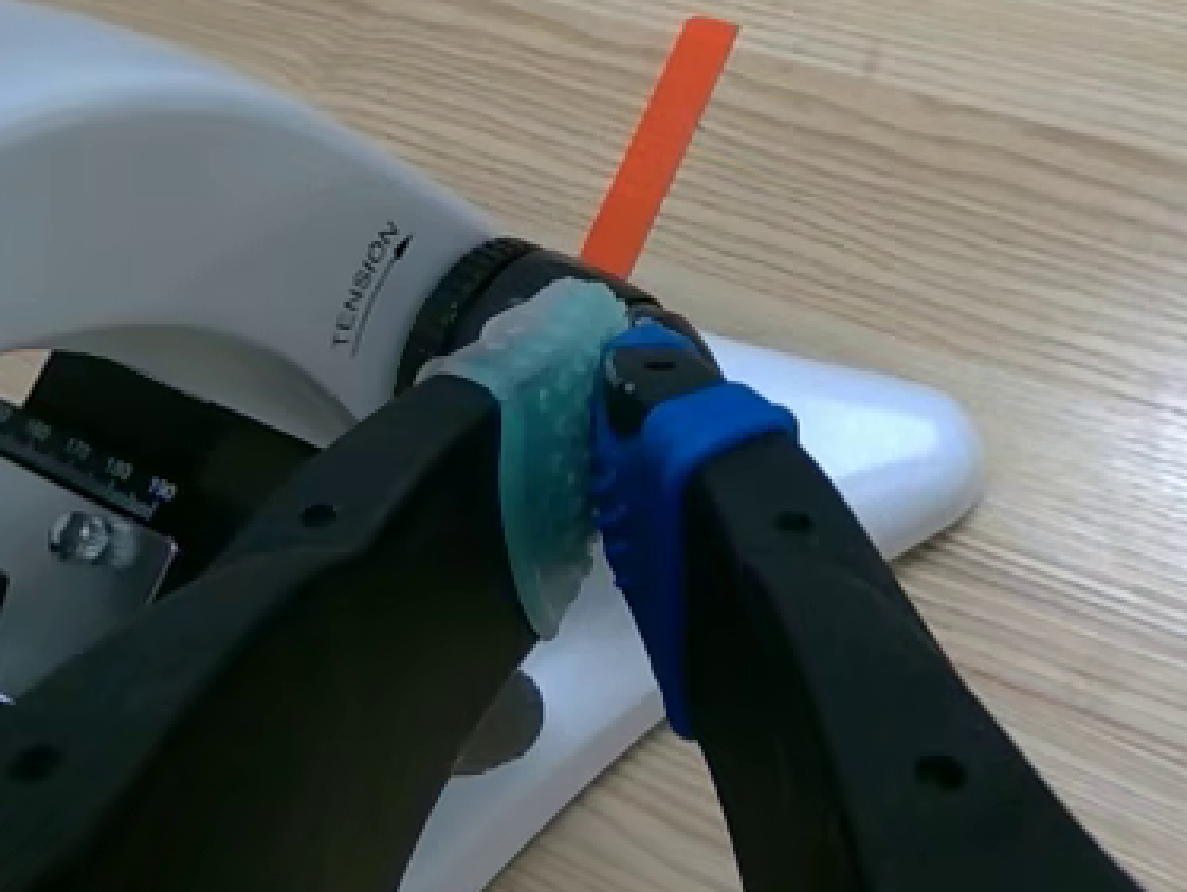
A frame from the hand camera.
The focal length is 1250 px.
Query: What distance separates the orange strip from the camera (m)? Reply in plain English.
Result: It's roughly 0.43m from the lens.
